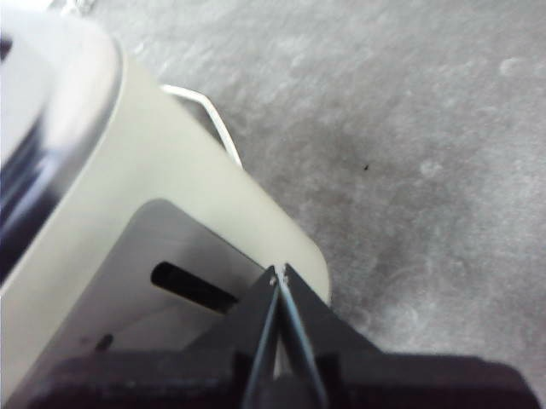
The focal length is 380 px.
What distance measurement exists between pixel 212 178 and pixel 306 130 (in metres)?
0.18

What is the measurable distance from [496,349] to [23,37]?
0.22 metres

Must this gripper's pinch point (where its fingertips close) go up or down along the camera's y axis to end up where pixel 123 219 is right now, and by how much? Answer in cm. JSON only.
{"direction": "up", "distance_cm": 2.6}

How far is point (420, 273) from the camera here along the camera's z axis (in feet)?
0.68

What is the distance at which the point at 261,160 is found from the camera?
11.80 inches

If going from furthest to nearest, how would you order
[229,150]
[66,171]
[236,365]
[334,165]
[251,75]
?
[251,75] > [229,150] > [334,165] > [66,171] > [236,365]

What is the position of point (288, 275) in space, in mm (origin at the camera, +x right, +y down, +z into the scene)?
(3, 23, 120)

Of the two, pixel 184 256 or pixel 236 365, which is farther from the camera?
pixel 184 256

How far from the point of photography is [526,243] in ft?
0.63

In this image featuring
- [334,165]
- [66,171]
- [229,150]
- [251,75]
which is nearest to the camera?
[66,171]

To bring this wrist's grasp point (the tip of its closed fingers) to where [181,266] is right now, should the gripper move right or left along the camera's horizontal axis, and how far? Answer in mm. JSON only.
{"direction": "left", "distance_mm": 29}

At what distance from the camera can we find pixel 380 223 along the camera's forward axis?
23.2 centimetres

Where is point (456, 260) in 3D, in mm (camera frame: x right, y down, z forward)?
(93, 30, 203)

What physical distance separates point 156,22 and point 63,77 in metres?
0.47

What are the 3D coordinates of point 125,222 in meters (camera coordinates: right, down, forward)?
(-0.037, 0.005, 0.093)

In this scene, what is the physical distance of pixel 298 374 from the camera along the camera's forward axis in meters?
0.09

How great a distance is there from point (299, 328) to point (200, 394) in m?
0.04

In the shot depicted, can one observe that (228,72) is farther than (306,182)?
Yes

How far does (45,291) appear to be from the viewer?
0.08 m

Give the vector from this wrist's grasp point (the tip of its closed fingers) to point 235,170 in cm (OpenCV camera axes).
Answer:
(-1.7, -4.2, 1.9)

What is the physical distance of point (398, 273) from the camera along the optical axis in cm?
21.3

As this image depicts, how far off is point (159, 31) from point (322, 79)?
0.916ft

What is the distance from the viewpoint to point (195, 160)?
11.5 centimetres

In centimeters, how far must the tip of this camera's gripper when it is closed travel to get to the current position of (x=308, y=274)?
6.1

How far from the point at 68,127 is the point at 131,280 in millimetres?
40

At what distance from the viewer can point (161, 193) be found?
101 mm

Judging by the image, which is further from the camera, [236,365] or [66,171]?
[66,171]
